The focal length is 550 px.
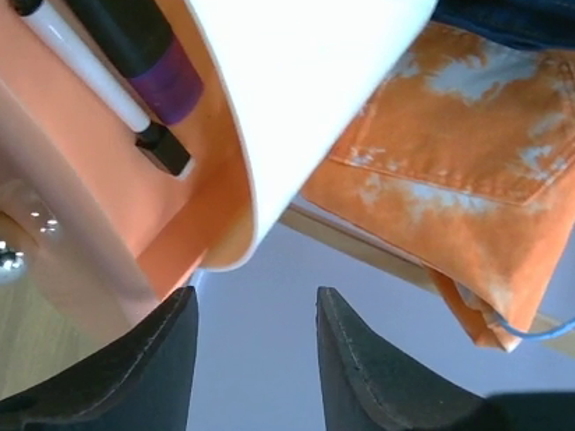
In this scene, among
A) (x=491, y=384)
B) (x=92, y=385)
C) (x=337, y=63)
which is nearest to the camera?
(x=92, y=385)

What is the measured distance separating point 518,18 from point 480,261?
6.17 inches

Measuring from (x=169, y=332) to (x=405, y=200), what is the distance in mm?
272

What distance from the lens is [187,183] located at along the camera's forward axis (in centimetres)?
27.1

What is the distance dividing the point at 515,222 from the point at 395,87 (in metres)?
0.13

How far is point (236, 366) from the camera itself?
0.66 m

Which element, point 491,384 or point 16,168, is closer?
point 16,168

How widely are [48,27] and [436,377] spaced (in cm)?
15.2

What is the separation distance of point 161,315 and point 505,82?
35.0 cm

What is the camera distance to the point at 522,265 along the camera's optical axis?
1.093ft

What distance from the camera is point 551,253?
0.34 m

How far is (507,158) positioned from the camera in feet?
1.19

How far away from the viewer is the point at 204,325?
2.241 ft

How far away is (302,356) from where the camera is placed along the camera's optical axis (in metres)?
0.62

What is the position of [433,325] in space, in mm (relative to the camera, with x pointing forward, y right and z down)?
(562, 149, 113)

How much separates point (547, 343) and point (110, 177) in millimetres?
330

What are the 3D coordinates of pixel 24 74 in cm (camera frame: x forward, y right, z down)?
(17.3, -8.4, -4.5)

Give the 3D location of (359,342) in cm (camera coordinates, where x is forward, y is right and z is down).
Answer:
(10.2, 1.3, 2.4)

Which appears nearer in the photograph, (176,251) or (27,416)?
(27,416)

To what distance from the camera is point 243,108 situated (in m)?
0.16

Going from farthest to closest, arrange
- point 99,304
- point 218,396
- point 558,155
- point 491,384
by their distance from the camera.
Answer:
1. point 218,396
2. point 491,384
3. point 558,155
4. point 99,304

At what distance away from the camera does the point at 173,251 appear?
0.26 metres

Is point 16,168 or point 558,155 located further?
point 558,155
